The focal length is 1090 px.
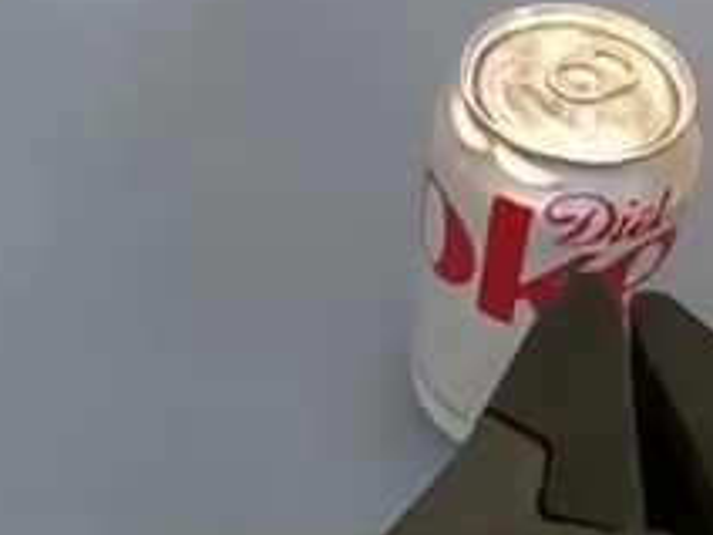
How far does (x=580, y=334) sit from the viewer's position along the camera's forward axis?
0.089 m

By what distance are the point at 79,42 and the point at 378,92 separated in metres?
0.120

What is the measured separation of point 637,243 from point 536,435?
0.162 m

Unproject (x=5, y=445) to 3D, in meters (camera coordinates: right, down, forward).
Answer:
(-0.094, 0.048, 0.322)

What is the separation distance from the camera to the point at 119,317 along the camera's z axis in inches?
13.82

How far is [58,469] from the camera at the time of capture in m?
0.316

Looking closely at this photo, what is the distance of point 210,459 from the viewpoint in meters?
0.317

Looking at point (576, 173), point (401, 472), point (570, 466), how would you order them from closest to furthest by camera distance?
1. point (570, 466)
2. point (576, 173)
3. point (401, 472)

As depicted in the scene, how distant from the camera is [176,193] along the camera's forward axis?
38.7 cm

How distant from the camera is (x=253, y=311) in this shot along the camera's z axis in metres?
0.352

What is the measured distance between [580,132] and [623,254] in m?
0.027

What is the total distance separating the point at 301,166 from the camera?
0.395 metres

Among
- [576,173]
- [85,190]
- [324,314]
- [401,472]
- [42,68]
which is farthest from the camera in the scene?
[42,68]

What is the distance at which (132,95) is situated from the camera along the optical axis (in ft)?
1.382

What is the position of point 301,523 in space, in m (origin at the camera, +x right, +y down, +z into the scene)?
(-0.013, 0.067, 0.303)

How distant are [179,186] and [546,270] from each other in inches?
7.38

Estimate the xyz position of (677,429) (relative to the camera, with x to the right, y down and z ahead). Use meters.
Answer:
(0.024, 0.012, 0.079)

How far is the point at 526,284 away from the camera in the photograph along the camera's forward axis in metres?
0.239

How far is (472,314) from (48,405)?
0.136 m

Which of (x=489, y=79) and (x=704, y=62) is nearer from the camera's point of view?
(x=489, y=79)

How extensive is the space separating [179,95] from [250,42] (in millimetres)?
41

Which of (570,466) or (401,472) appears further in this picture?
(401,472)
